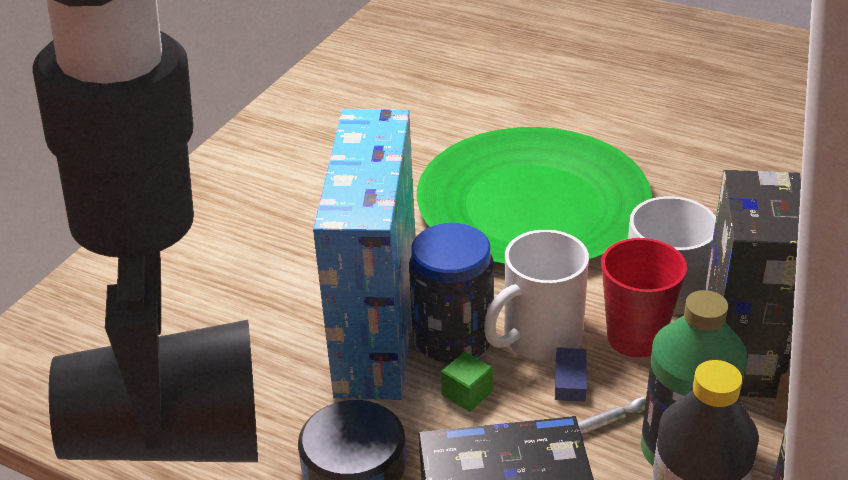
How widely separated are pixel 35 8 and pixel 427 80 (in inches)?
92.65

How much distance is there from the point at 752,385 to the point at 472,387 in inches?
9.26

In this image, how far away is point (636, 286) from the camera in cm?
103.2

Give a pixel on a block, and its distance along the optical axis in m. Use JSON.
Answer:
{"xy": [570, 374], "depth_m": 0.982}

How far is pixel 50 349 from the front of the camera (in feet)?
3.446

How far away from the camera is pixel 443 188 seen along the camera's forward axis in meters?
1.202

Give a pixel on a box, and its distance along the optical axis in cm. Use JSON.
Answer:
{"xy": [758, 269], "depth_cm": 88.8}

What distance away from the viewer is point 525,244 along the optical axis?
101.7 cm

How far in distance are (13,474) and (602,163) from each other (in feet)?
4.234

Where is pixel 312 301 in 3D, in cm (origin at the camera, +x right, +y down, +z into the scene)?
(-10.5, 5.8, 108.9)

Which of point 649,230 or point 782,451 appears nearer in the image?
point 782,451

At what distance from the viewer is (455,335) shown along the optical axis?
3.250 feet

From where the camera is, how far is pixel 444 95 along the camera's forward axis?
4.495 ft

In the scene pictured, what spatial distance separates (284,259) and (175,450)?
0.523 metres

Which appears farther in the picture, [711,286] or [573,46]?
[573,46]

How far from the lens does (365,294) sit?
91.2cm

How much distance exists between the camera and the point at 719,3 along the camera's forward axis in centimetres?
221.3

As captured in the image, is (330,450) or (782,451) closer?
(782,451)

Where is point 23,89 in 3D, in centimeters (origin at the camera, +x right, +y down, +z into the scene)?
(-105.4, -39.6, 303.0)
